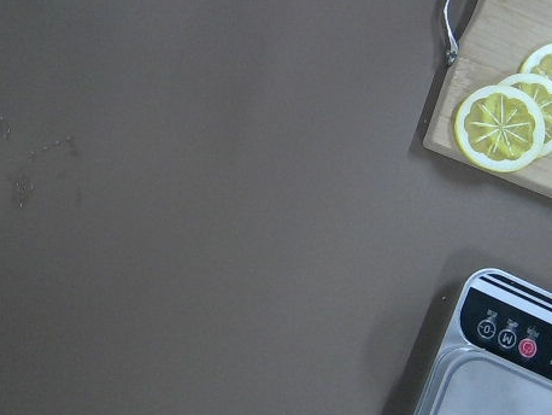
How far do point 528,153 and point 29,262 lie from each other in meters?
0.331

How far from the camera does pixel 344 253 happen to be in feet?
1.232

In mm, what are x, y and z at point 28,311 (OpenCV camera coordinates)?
(-156, 66, 355)

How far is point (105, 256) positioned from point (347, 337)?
166 mm

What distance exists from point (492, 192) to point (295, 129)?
0.470 ft

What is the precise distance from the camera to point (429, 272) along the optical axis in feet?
1.243

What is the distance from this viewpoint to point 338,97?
387 mm

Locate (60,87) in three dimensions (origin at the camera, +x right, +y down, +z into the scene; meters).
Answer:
(-0.143, -0.080, 0.373)

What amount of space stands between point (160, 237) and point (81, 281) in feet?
0.188

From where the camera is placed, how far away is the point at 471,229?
15.14 inches

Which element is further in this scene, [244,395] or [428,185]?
[428,185]

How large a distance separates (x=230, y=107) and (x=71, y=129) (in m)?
0.106

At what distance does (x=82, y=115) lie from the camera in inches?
14.62

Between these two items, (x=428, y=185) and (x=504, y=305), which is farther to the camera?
(x=428, y=185)

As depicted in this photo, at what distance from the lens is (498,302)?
35.9 cm

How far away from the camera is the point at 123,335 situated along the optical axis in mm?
358

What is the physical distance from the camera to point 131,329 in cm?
35.9

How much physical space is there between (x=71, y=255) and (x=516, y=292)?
28.7cm

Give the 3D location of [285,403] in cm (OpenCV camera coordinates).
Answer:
(0.6, 12.6, 36.1)

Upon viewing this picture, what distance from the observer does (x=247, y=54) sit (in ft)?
1.264

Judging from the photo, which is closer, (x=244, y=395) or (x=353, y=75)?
(x=244, y=395)
